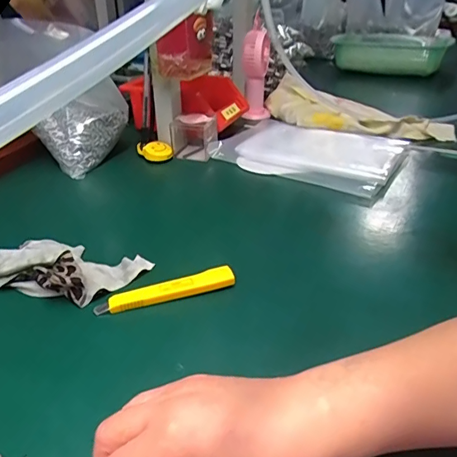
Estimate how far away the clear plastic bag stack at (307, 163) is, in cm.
67.9
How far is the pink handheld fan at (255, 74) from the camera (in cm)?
83.1
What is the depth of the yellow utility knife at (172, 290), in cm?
40.0
